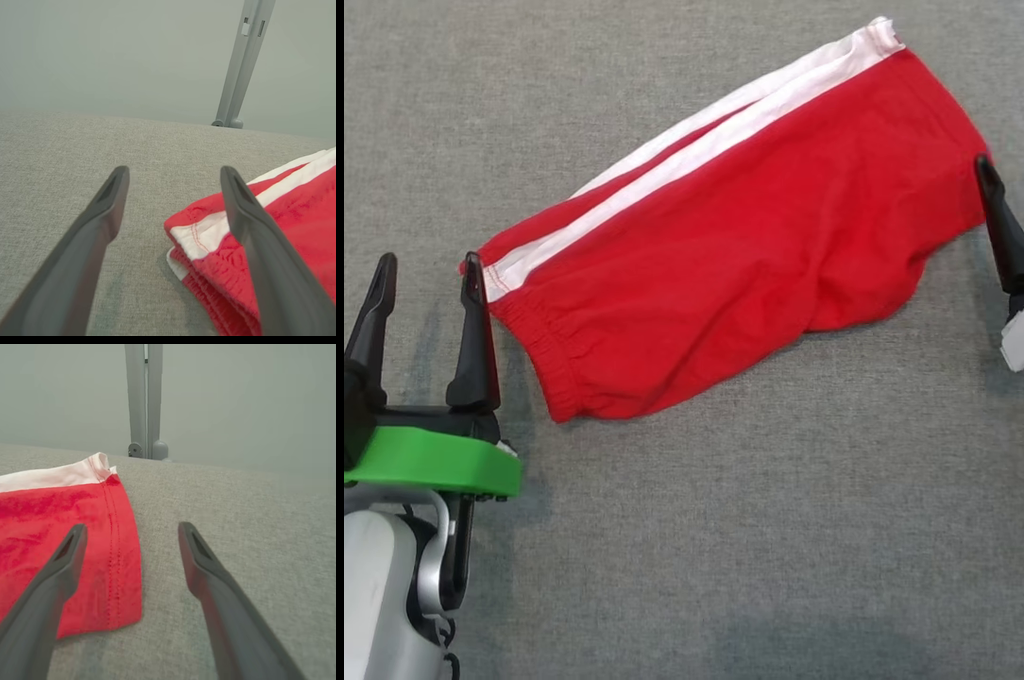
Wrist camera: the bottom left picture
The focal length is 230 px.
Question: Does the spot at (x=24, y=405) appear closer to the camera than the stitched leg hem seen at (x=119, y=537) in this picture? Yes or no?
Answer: No.

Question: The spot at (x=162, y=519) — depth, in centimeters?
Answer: 19.0 centimeters.

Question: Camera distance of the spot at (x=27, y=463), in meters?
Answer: 0.252 meters.

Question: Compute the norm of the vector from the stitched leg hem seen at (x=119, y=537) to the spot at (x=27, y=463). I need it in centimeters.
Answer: 18.6 centimeters.

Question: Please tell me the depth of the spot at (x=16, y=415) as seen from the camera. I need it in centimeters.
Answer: 57.4 centimeters.

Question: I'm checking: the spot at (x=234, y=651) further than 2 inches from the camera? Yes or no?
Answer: Yes.

